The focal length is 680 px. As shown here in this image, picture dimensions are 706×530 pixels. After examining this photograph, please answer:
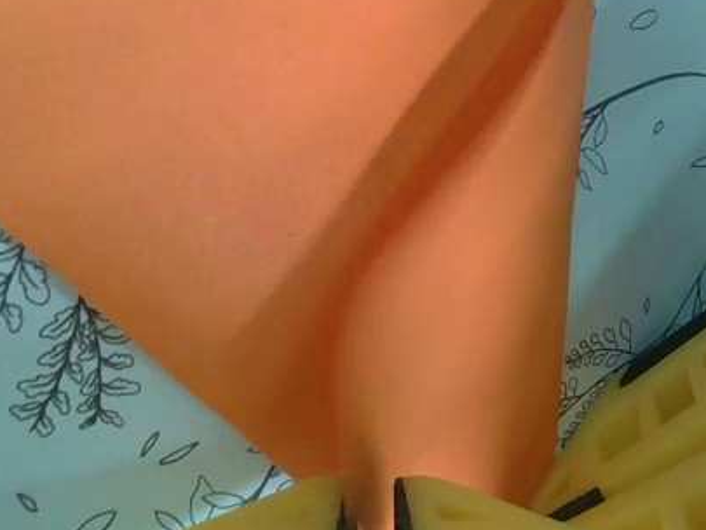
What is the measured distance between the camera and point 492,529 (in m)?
0.07

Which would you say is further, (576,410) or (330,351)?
(576,410)

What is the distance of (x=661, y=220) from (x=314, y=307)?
73mm

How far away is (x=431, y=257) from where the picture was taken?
105mm

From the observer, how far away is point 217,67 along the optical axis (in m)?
0.09

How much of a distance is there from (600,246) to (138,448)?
0.09m

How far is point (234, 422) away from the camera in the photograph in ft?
0.33

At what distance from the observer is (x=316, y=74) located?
9.6 cm

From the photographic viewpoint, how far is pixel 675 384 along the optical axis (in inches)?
4.51

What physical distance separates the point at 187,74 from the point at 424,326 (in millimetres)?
51

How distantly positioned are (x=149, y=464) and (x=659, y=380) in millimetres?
85

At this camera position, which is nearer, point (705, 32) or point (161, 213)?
point (161, 213)

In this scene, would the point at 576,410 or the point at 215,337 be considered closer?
the point at 215,337

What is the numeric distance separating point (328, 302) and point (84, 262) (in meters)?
0.04

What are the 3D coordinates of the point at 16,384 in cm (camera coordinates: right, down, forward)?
(-4.3, 1.5, 8.8)

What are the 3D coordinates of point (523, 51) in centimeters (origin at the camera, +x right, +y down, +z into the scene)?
(2.8, -3.5, 10.9)

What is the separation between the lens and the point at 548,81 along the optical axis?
0.11 meters

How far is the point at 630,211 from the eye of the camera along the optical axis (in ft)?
0.42

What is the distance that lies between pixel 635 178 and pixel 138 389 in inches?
3.73

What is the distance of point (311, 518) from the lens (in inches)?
3.06

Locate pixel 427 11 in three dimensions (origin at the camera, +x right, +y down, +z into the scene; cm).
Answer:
(1.1, -3.8, 10.2)
